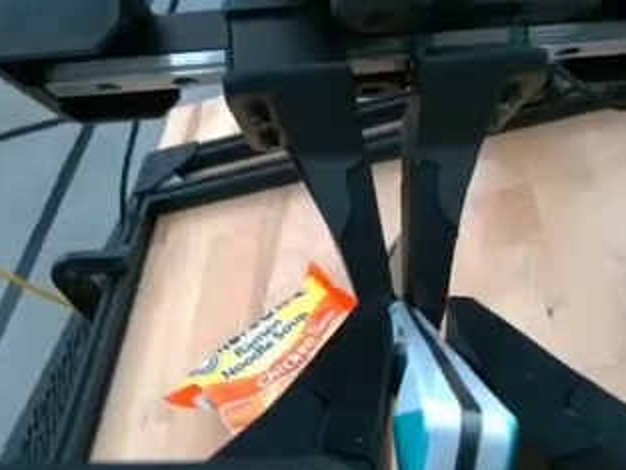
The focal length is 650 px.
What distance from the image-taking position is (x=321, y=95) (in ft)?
0.509

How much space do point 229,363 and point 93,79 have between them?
0.926 feet

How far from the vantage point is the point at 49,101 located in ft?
0.574

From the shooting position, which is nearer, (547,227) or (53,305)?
(547,227)

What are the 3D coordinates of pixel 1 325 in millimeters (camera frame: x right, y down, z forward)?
(-916, 263, 1972)

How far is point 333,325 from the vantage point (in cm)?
42.7

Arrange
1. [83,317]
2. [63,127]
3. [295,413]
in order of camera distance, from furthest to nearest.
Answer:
[63,127]
[83,317]
[295,413]

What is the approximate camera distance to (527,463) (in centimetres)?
6.5

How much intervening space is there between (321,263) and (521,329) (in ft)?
0.550

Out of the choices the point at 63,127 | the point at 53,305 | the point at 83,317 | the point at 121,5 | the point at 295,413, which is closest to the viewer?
the point at 295,413

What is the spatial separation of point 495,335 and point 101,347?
47.8cm

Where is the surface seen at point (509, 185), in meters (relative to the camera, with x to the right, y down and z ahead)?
(0.155, -0.040, 0.502)

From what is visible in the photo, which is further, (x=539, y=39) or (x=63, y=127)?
(x=63, y=127)

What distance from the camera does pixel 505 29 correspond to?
0.519 feet

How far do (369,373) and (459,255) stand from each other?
0.411 meters

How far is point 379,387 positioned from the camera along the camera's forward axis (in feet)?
0.241

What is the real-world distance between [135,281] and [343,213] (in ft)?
1.455

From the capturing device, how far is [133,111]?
0.191 meters

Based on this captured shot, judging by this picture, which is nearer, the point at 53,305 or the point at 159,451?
the point at 159,451

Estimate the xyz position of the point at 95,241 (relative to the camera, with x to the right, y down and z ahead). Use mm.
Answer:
(-680, 17, 2077)

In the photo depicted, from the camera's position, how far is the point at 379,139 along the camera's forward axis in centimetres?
57.8

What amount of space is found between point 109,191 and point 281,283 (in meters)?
1.852

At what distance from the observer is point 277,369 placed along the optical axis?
16.13 inches
